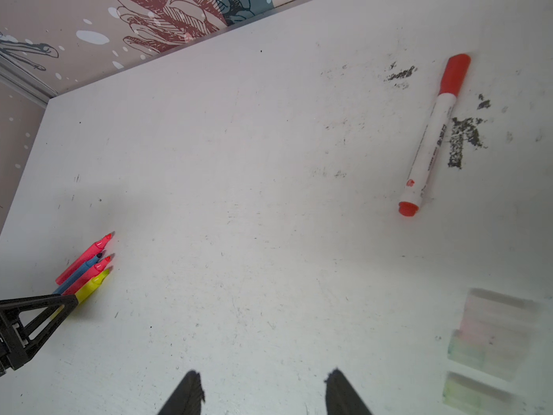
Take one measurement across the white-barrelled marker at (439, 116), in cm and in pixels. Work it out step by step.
True size ≈ 14.8 cm
Endpoints: (405, 216), (461, 53)
Size in the image = √((461 − 405)² + (216 − 53)²) = 172 px
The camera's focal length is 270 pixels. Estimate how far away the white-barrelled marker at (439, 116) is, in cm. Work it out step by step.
Distance from the camera = focal length × true size / size in the image = 270 × 14.8 / 172 = 23.2 cm
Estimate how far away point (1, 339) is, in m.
0.292
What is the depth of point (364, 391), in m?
0.215
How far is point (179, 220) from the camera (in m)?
0.353
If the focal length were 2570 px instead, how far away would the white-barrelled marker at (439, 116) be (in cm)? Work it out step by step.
Distance from the camera = focal length × true size / size in the image = 2570 × 14.8 / 172 = 221.1 cm
